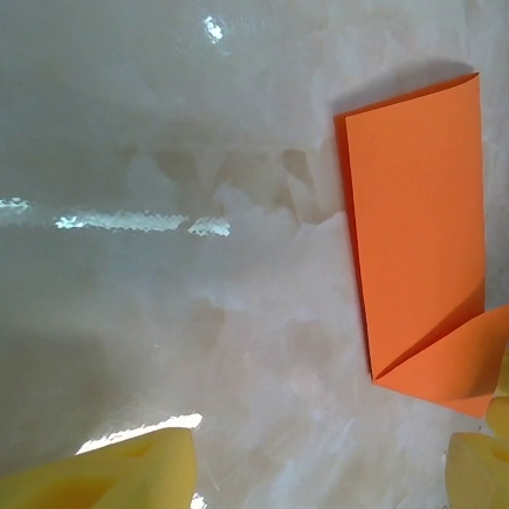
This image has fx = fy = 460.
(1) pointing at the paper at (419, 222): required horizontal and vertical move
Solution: 0.038 m right / 0.015 m up
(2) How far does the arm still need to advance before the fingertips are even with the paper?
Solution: about 0.102 m
